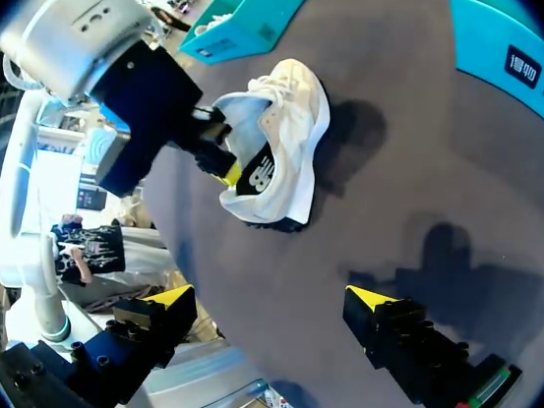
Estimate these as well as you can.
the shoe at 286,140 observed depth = 25 cm
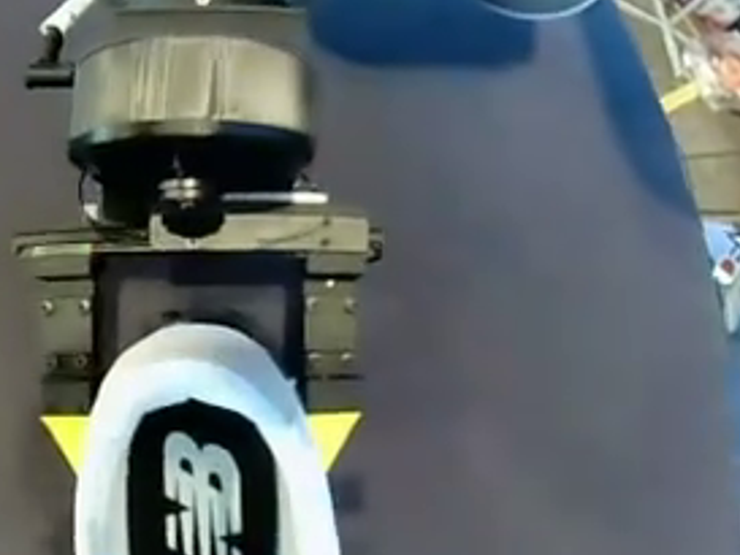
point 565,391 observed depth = 30 cm
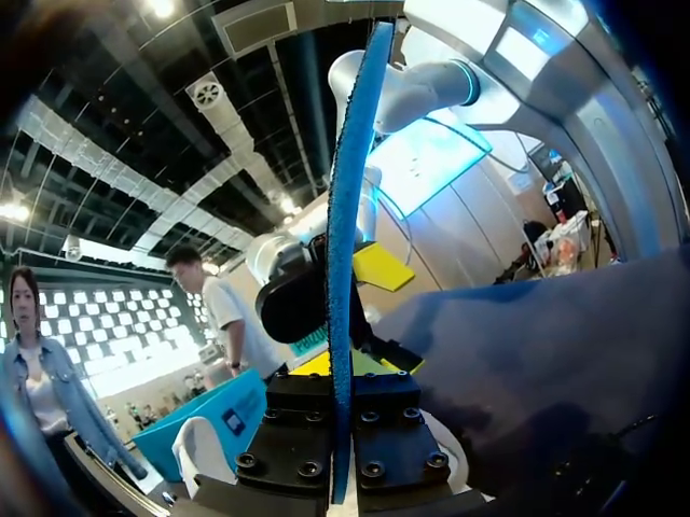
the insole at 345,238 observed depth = 6 cm
